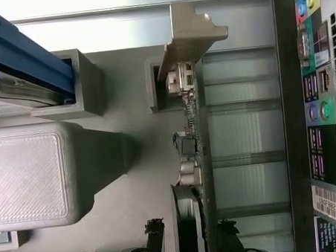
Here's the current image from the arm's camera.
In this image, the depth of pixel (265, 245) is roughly 21.4 cm.
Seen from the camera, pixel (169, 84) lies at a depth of 16.4 cm.
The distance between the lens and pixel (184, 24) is 9.8 cm.
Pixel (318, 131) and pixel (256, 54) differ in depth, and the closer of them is pixel (318, 131).
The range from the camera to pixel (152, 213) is 21.4 cm.
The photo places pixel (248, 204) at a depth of 21.7 cm.
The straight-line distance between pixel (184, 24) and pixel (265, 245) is 18.4 cm.
